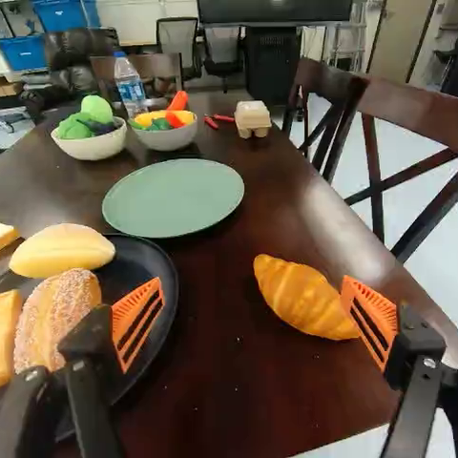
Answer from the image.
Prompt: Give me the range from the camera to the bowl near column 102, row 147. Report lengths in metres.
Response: 0.478

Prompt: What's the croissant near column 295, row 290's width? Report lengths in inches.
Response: 2.5

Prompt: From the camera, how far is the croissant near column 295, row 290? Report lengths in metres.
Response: 0.244

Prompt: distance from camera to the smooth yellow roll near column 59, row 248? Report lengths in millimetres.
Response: 257

